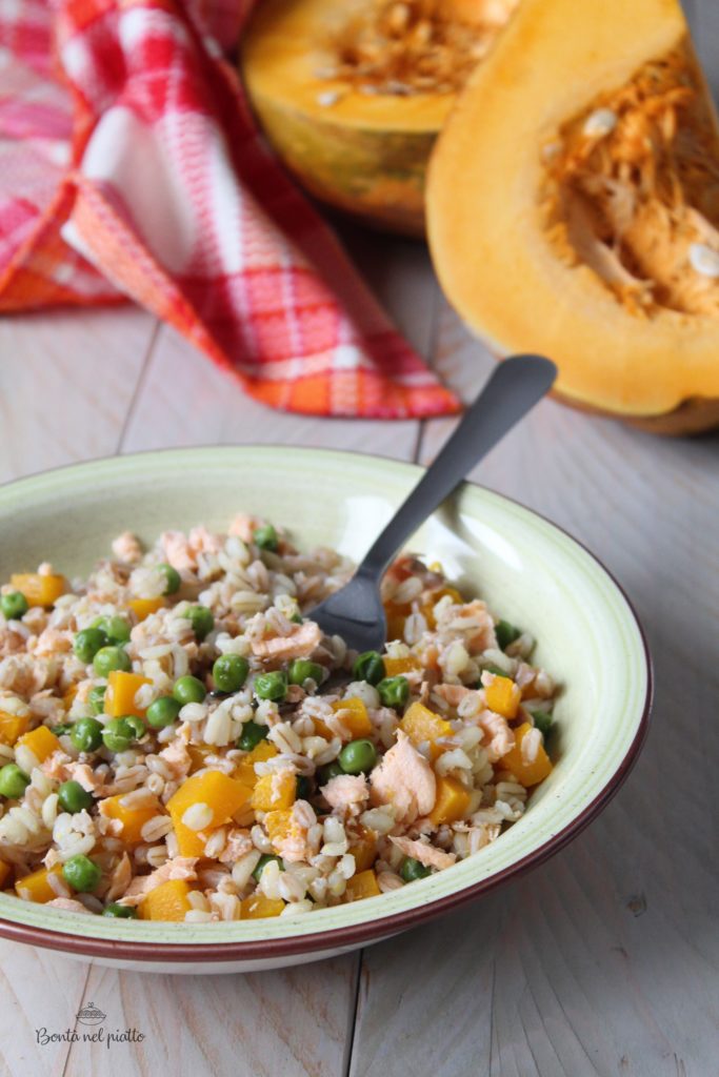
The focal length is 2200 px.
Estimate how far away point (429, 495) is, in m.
0.60
